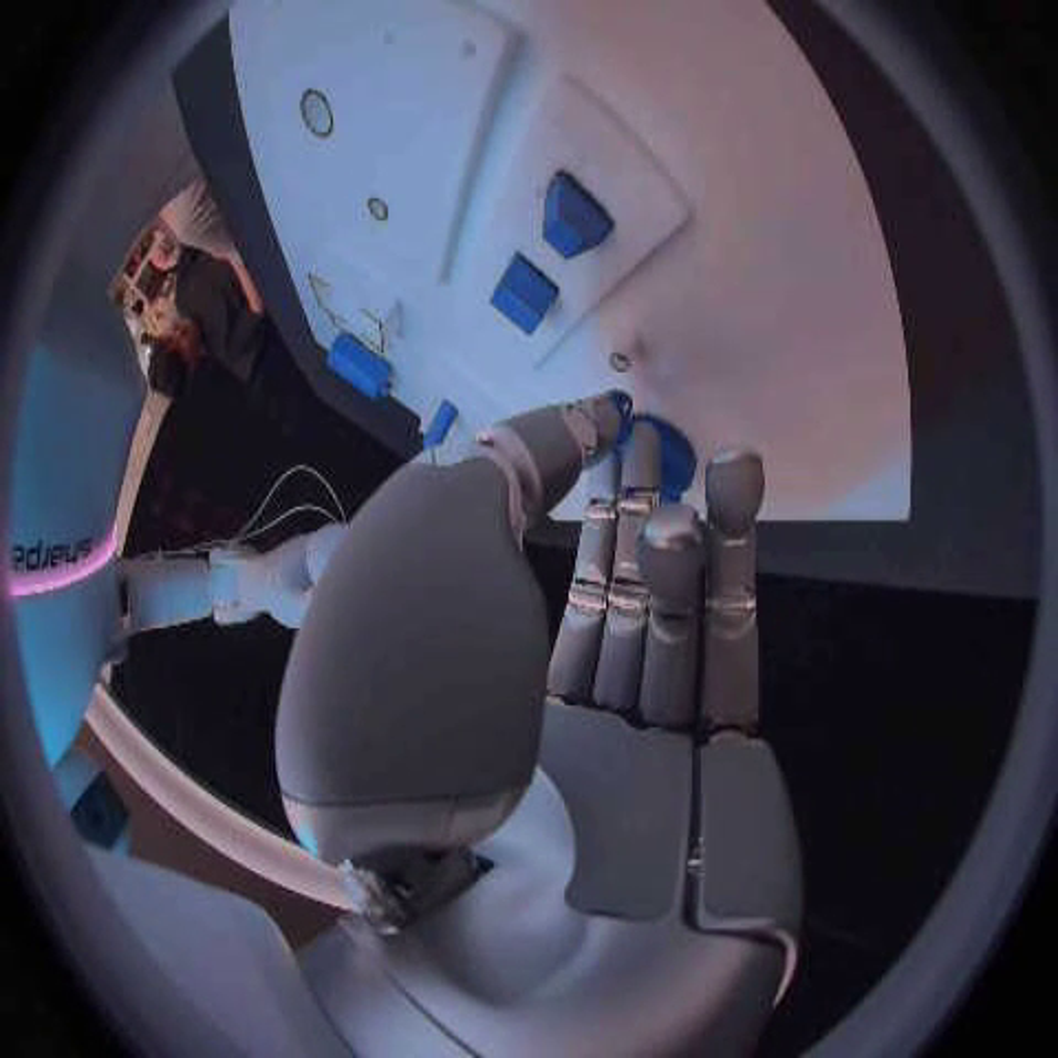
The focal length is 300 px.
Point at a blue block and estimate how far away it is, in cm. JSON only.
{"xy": [523, 296], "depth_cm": 10.3}
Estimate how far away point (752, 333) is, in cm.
8.5
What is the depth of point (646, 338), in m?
0.116
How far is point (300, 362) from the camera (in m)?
0.419
